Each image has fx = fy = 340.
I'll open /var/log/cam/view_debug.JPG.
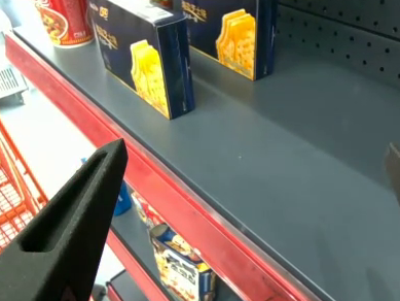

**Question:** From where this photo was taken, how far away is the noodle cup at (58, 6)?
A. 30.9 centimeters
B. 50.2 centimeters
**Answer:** B

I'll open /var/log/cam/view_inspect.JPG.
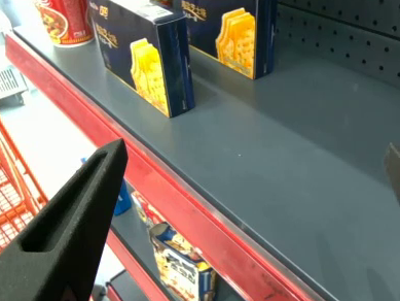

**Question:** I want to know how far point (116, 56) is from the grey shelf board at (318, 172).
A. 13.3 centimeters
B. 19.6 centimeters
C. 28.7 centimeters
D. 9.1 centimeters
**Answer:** C

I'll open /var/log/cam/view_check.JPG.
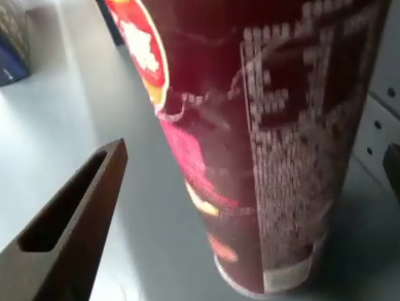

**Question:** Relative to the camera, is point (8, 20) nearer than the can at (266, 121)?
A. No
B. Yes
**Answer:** A

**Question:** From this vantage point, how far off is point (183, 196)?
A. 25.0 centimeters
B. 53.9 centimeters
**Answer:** A

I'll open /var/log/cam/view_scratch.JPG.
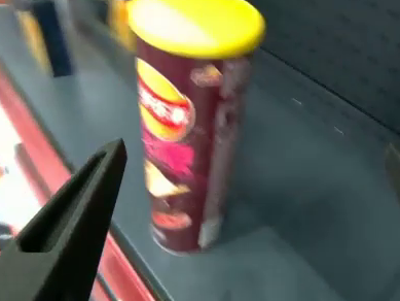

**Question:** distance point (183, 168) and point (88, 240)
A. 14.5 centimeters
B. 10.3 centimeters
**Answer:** A

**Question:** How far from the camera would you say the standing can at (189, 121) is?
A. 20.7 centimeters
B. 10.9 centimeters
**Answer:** A

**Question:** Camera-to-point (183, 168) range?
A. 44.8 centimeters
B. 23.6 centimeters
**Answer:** B

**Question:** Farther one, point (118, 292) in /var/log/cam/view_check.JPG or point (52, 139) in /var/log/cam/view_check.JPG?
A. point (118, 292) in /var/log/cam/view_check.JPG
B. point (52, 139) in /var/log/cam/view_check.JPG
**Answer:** B

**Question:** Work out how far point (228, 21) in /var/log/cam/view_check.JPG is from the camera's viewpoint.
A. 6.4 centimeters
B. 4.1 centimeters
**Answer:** A

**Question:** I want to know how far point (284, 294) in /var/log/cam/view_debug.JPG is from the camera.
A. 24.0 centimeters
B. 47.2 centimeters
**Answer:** A

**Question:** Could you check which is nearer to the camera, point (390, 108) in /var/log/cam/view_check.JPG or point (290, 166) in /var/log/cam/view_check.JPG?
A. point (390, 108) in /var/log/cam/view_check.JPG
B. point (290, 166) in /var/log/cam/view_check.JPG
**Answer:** B

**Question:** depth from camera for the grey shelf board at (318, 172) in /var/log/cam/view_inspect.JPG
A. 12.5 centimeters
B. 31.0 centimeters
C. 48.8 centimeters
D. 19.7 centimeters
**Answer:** B

